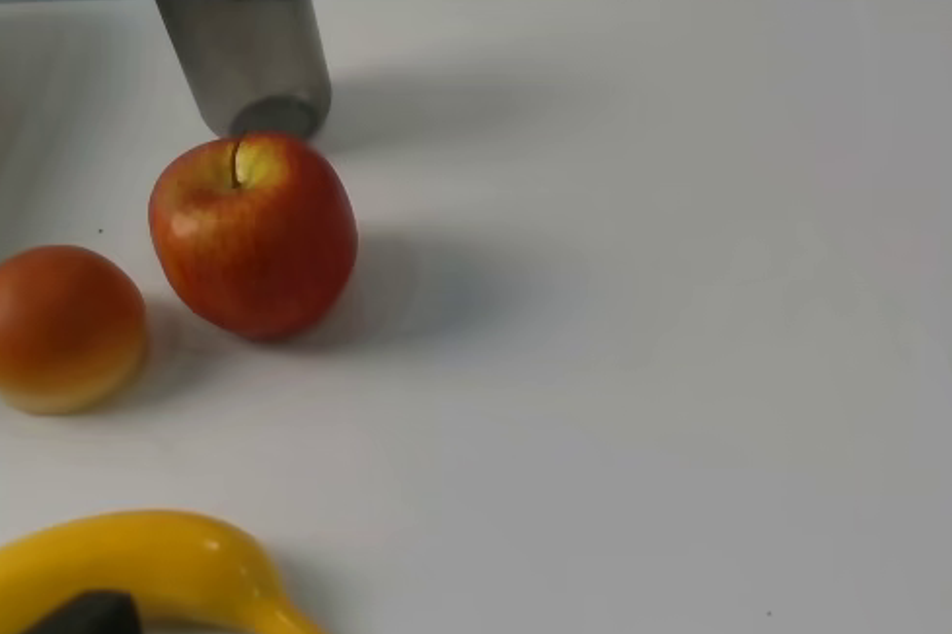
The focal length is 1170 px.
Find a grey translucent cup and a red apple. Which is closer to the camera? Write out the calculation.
Grey translucent cup: pixel (242, 22), depth ≈ 52.1 cm
Red apple: pixel (252, 232), depth ≈ 43.9 cm
Compare the depths: 43.9 < 52.1
Closer: red apple
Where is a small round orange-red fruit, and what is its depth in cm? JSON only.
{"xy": [53, 327], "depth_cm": 43.1}
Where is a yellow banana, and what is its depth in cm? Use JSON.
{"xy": [129, 576], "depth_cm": 37.6}
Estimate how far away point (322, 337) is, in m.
0.489
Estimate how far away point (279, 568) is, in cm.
41.4
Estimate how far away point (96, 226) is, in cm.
54.3
